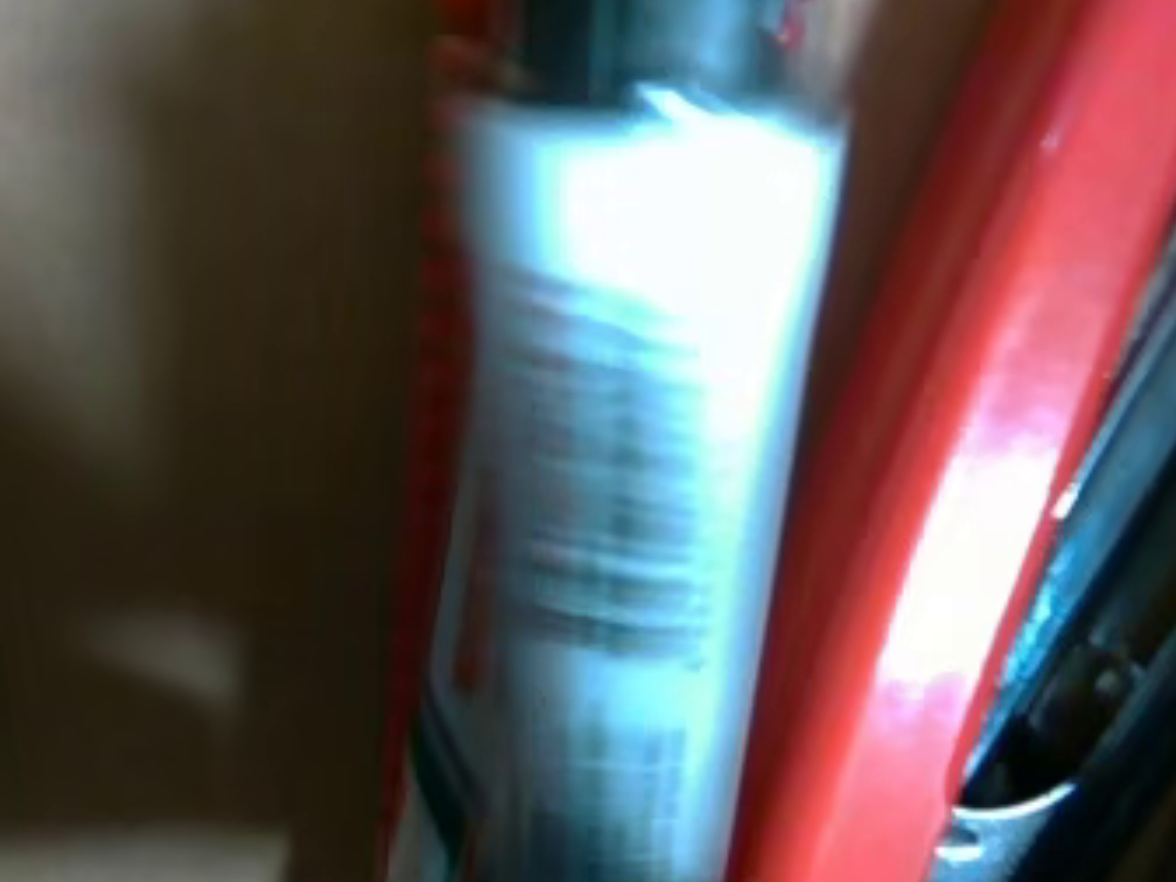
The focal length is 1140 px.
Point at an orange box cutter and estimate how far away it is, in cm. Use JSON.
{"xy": [939, 460], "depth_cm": 8.6}
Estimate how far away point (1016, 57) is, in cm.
8.2
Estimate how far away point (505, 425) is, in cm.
7.1
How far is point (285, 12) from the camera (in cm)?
8.9
